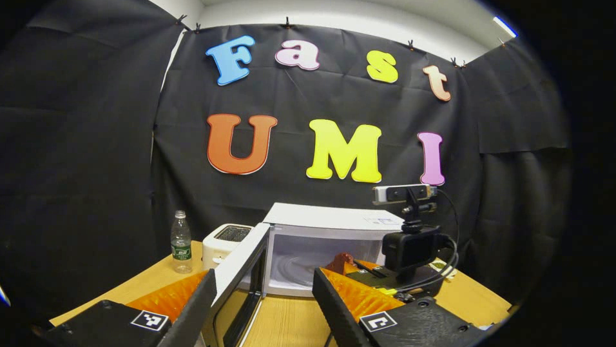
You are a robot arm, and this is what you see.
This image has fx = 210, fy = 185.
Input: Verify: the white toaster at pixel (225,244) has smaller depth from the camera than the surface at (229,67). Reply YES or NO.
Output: YES.
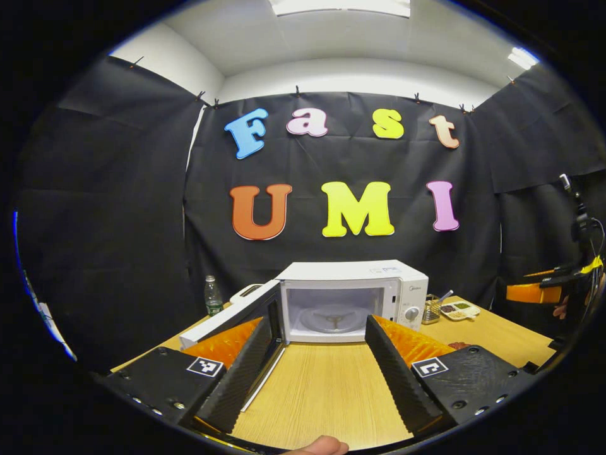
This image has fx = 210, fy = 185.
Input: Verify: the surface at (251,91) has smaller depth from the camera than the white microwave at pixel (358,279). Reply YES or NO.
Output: NO.
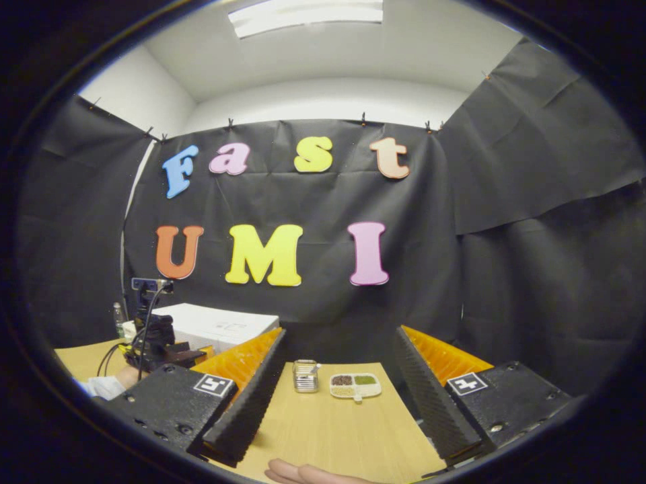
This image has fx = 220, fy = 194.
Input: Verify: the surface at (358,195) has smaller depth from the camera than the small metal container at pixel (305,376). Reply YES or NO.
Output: NO.
